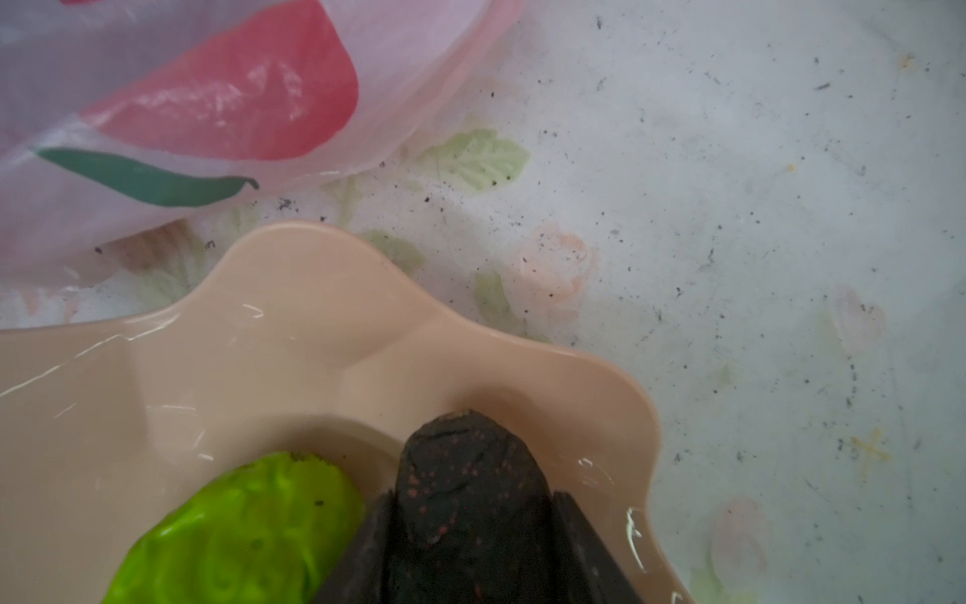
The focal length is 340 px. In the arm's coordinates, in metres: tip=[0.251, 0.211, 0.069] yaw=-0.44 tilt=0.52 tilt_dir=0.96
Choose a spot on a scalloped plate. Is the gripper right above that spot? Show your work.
Scalloped plate: pixel (310, 353)
Where the gripper would land: (469, 514)
Gap right in the picture ≈ -0.051 m
Gap up in the picture ≈ 0.041 m
Picture right, in the arm's axes = (cos(yaw), sin(yaw)) = (cos(-0.44), sin(-0.44)) = (0.905, -0.426)
Picture up, in the arm's axes = (-sin(yaw), cos(yaw)) = (0.426, 0.905)
Move = gap right · picture right + gap up · picture up = -0.051 · (0.905, -0.426) + 0.041 · (0.426, 0.905) = (-0.029, 0.059) m
Goal = tip + move = (0.251, 0.211) + (-0.029, 0.059) = (0.222, 0.270) m
Distance to move = √((-0.029)² + 0.059²) = 0.066 m
Lined up (within 0.02 m)? 0.066 ≥ 0.02, so no
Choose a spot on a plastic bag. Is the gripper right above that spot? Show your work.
Plastic bag: pixel (172, 105)
Where the gripper would land: (469, 514)
Gap right in the picture ≈ -0.067 m
Gap up in the picture ≈ 0.095 m
Picture right, in the arm's axes = (cos(yaw), sin(yaw)) = (cos(-0.44), sin(-0.44)) = (0.905, -0.426)
Picture up, in the arm's axes = (-sin(yaw), cos(yaw)) = (0.426, 0.905)
Move = gap right · picture right + gap up · picture up = -0.067 · (0.905, -0.426) + 0.095 · (0.426, 0.905) = (-0.020, 0.115) m
Goal = tip + move = (0.251, 0.211) + (-0.020, 0.115) = (0.231, 0.326) m
Distance to move = √((-0.020)² + 0.115²) = 0.117 m
Lined up (within 0.02 m)? 0.117 ≥ 0.02, so no
